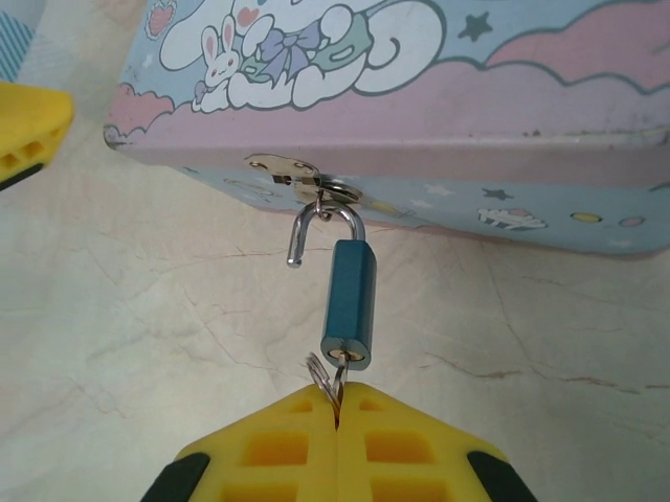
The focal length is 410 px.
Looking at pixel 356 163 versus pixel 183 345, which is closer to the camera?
pixel 356 163

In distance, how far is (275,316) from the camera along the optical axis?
179 millimetres

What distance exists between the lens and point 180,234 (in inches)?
9.29

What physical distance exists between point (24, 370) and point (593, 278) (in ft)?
1.20

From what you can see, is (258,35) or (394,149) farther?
(258,35)

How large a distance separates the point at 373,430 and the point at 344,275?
1.31 inches

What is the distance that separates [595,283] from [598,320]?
10 millimetres

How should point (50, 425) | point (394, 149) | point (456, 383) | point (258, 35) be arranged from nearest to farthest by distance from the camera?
1. point (394, 149)
2. point (258, 35)
3. point (456, 383)
4. point (50, 425)

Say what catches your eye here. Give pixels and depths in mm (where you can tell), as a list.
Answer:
- wire ring (318, 373)
- key (340, 368): 90 mm
- padlock (350, 302): 88 mm

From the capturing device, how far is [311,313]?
16.9 centimetres

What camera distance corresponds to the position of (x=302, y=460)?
2.88 inches

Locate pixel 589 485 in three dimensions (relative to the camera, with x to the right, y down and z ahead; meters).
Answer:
(0.067, 0.060, 0.105)

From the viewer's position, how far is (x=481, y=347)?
0.13 metres

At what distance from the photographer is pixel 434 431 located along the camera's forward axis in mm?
69

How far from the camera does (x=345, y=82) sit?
86 mm

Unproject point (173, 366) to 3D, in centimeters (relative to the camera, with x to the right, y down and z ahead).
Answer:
(-8.0, 5.8, 20.9)

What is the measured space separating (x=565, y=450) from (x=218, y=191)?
0.628ft

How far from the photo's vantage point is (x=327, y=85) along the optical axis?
0.09 meters
